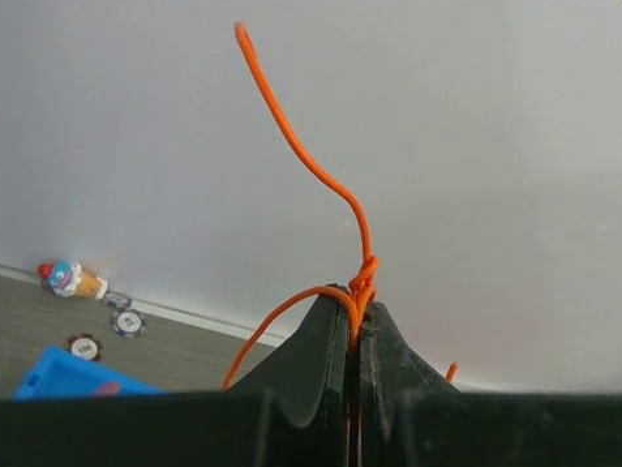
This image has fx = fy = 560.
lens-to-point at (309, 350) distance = 10.0 cm
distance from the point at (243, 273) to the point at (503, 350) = 44.1 cm
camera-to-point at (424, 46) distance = 50.0 cm
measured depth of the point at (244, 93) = 53.4 cm
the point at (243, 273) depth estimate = 71.8 cm
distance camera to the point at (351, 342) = 10.6 cm
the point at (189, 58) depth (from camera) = 50.8 cm
